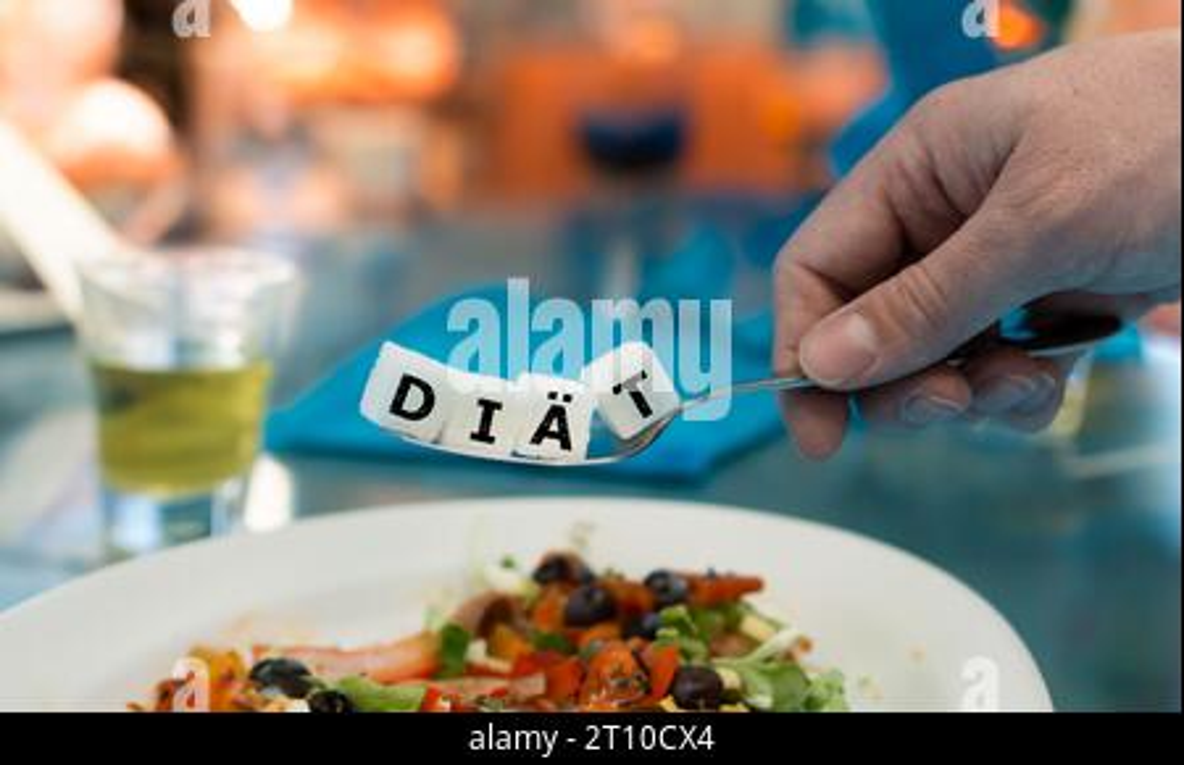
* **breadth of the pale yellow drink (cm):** 5.2
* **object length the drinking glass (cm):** 9.5
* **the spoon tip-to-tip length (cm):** 19.6
